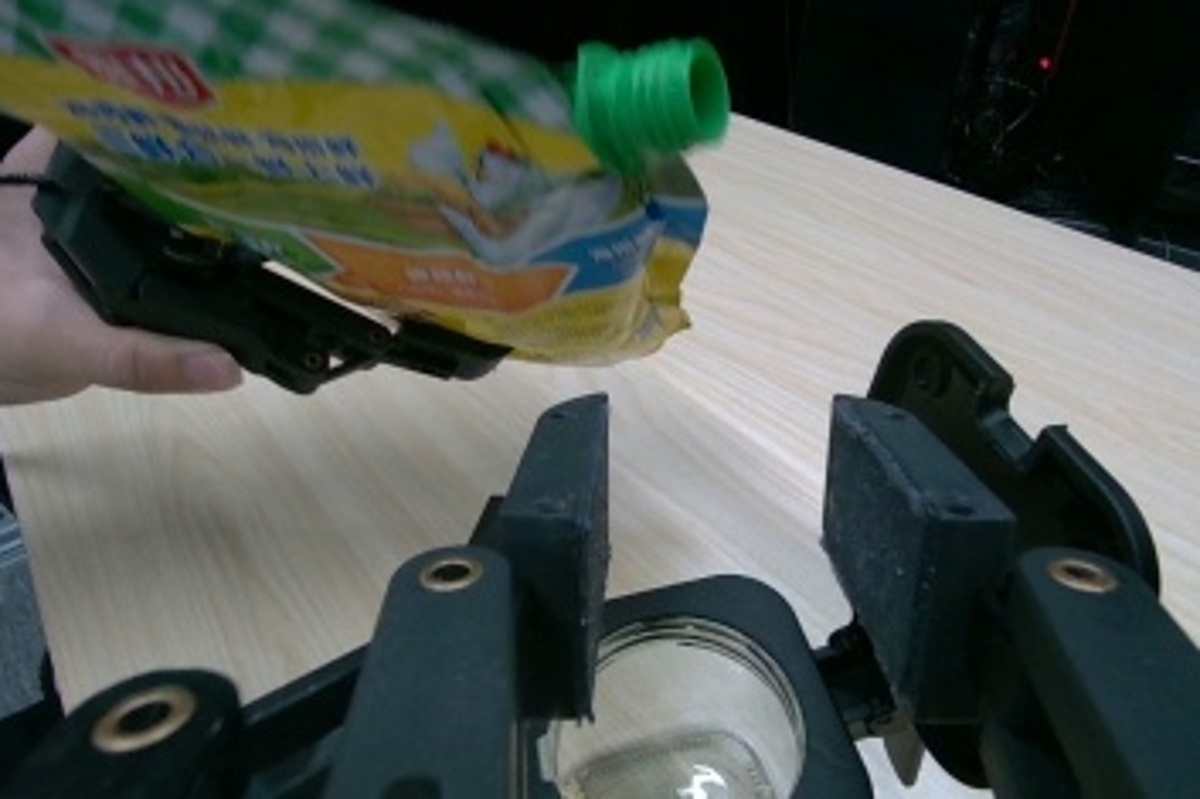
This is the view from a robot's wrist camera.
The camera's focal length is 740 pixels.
Q1. What's the minimum gripper opening that fits around the green cap?
A1. ~1.7 centimetres.

Q2. What is the maximum extent of the green cap?
A2. ~2.5 centimetres.

